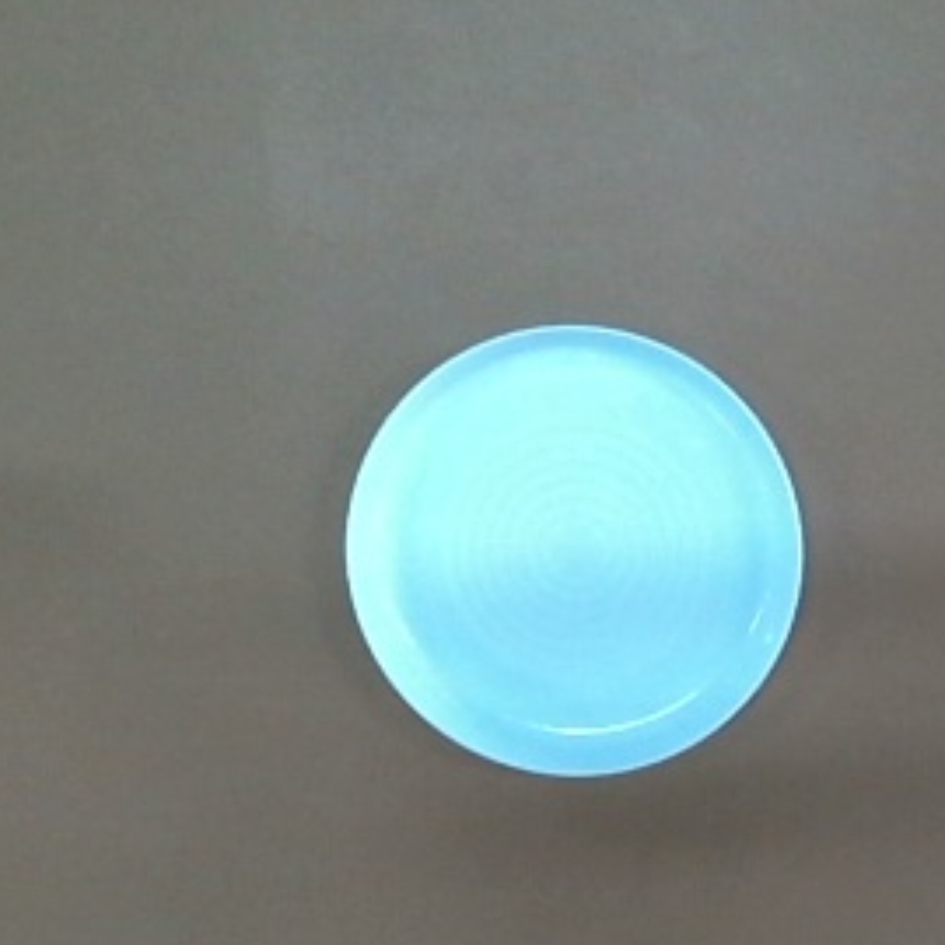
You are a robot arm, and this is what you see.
### For the light blue plate near (x=575, y=551), is its width over 4 inches?
[1] Yes [2] No
[1]

### From where this photo was taken, how far away is the light blue plate near (x=575, y=551)?
[1] 48.4 inches [2] 10.1 inches [3] 22.1 inches [4] 106.0 inches
[3]

